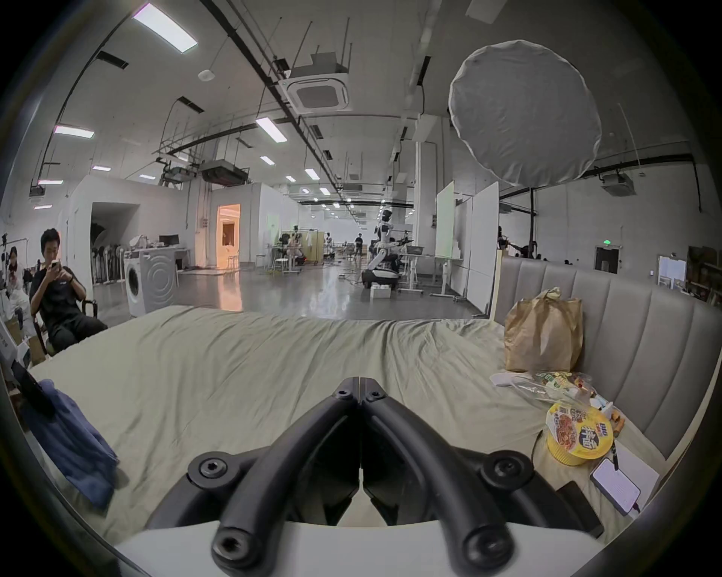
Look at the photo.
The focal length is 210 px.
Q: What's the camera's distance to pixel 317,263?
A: 6.91 metres.
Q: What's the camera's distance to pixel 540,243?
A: 6.10 metres.
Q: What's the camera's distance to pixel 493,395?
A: 0.45 metres.
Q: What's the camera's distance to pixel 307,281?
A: 4.80 metres.
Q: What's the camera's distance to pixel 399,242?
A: 4.00 metres.
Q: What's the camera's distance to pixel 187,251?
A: 5.44 metres.
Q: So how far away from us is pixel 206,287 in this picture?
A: 3.92 metres.
